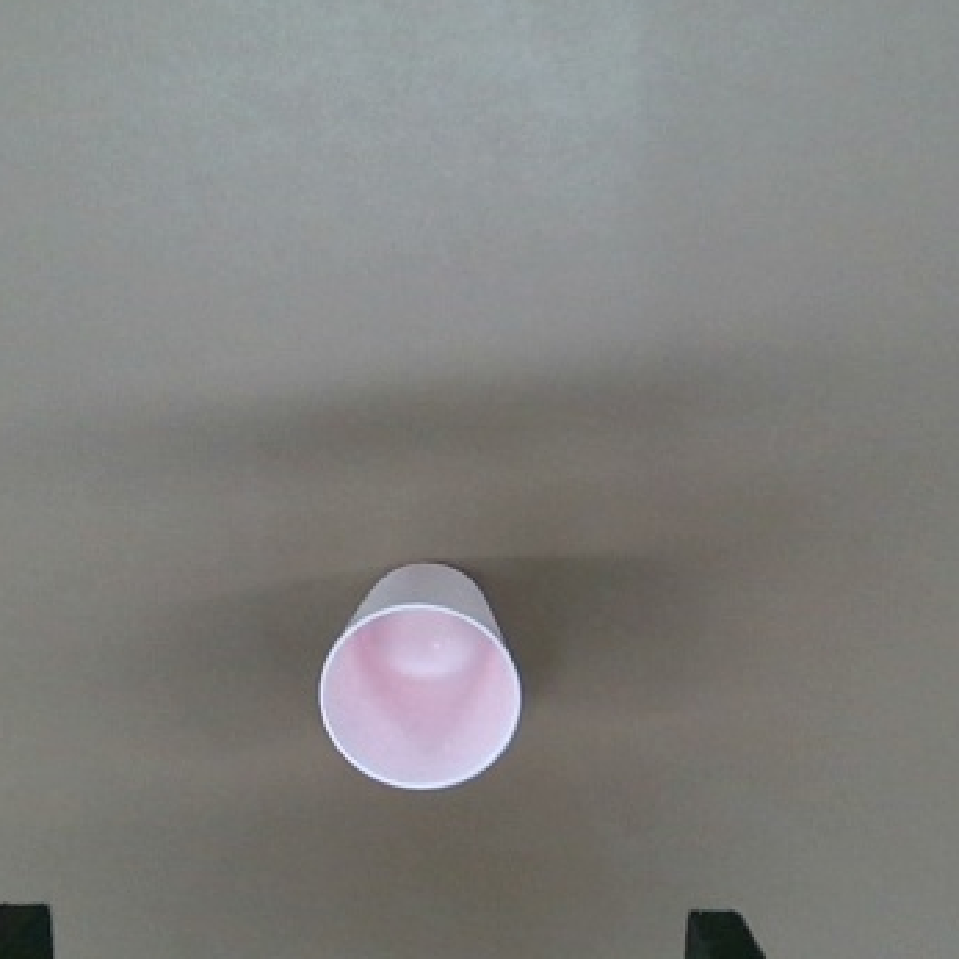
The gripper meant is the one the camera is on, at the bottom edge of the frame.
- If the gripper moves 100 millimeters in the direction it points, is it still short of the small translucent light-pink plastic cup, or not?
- yes
